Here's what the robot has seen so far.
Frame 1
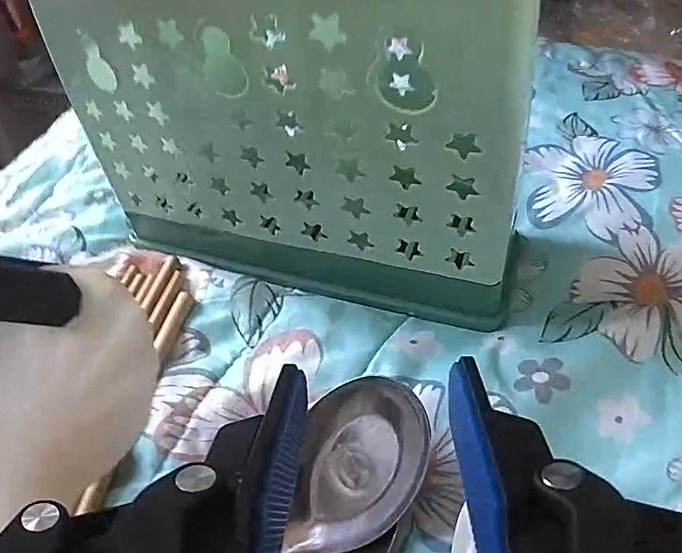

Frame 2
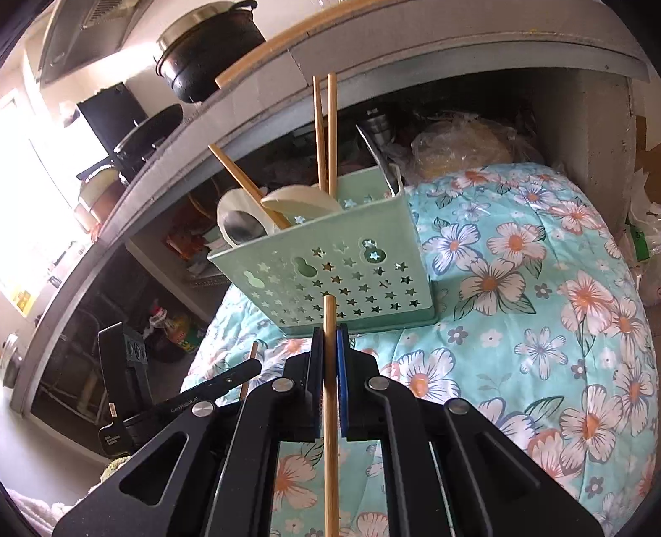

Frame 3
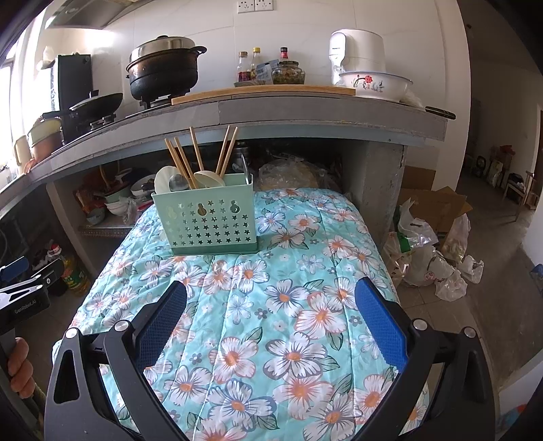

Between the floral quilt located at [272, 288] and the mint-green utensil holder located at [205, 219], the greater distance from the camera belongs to the mint-green utensil holder.
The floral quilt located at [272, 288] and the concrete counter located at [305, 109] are 37 cm apart.
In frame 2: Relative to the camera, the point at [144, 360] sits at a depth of 21 cm.
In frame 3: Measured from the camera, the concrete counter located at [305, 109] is 41 cm away.
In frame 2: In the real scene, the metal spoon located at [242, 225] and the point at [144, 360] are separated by 19 cm, point to point.
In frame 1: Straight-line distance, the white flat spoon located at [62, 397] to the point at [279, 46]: 13 cm.
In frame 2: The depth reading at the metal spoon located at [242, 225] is 20 cm.
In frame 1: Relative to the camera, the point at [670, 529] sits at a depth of 6 cm.
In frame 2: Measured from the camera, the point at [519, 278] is 20 cm away.
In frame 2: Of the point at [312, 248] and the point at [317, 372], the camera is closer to the point at [317, 372].
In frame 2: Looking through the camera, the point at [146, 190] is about 47 cm away.
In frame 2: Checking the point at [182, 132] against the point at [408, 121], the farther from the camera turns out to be the point at [408, 121].
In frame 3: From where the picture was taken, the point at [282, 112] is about 41 cm away.
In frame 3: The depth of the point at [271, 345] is 24 cm.
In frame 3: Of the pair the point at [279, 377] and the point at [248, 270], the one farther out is the point at [248, 270].
